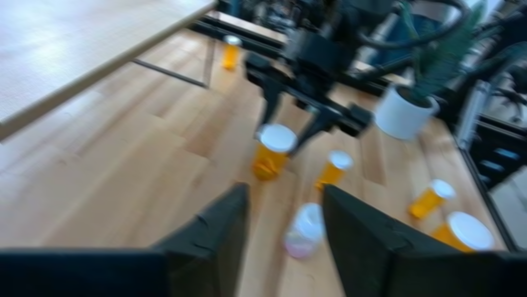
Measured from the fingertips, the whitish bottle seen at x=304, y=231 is 6.6 inches away.
